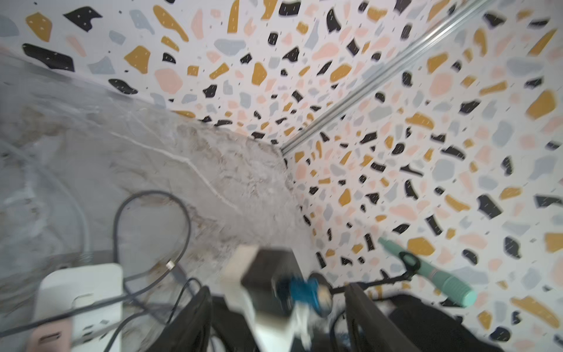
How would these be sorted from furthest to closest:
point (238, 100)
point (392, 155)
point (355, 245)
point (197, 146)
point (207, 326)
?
1. point (355, 245)
2. point (392, 155)
3. point (238, 100)
4. point (197, 146)
5. point (207, 326)

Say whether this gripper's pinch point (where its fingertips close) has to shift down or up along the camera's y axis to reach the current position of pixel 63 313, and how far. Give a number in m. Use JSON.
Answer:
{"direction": "down", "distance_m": 0.086}

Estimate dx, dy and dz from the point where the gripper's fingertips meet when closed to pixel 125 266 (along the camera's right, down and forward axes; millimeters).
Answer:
(-231, 68, 204)

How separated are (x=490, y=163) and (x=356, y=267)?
0.459 m

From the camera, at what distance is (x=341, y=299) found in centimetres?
68.8

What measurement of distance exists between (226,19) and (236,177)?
0.331m

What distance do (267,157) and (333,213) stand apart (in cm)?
31.0

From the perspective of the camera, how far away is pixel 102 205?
31.0 cm

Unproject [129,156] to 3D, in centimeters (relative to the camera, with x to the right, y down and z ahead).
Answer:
(-27.9, -4.8, 37.1)

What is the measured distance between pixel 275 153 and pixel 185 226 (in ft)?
1.487

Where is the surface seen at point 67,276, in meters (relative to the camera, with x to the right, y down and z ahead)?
(-0.252, 0.104, 0.236)

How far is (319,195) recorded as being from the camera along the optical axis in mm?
770

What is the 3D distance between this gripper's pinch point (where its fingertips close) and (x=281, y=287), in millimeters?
30

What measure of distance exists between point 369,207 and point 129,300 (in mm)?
654

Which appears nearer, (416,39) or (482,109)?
(482,109)

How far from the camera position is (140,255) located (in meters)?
0.318

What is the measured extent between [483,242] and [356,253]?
326 mm

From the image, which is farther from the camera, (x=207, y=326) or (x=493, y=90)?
(x=493, y=90)

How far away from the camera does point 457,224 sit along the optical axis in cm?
54.2

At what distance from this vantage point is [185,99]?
1.616ft

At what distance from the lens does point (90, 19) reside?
300 mm

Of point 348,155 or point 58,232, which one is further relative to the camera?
point 348,155

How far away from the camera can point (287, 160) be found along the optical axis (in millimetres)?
856

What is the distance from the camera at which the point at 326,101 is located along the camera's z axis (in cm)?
68.1

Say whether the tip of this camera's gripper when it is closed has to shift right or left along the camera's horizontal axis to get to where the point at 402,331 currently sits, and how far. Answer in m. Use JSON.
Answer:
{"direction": "right", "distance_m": 0.082}

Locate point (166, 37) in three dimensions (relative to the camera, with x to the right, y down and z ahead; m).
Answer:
(-0.205, -0.249, 0.361)

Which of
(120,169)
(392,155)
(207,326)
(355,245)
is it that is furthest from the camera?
(355,245)
